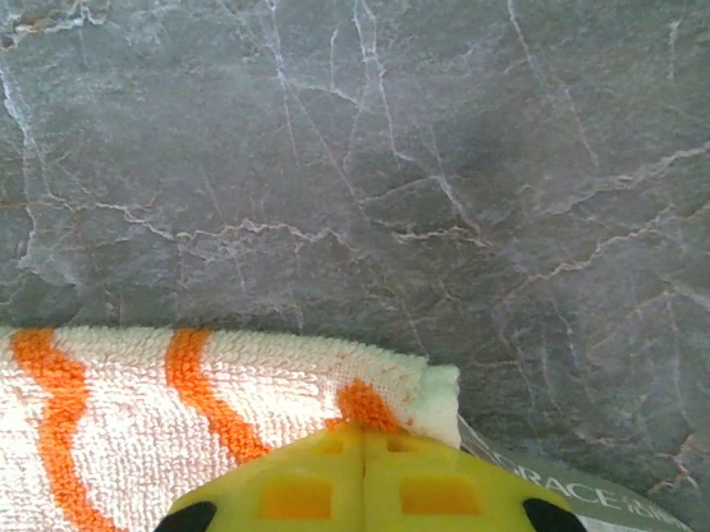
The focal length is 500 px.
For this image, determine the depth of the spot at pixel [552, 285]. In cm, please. Estimated at 8.7 cm.
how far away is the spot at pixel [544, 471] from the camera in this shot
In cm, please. Around 9.0 cm.
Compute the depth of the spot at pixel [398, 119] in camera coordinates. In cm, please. Close to 8.6 cm.
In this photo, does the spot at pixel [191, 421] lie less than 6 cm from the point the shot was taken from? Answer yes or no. no
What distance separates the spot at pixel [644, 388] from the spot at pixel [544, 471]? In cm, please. It comes to 2.3 cm.
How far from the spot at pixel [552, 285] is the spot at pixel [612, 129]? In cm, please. About 2.8 cm.
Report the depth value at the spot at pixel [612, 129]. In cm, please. Estimated at 8.1 cm.
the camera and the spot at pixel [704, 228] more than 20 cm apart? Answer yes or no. no
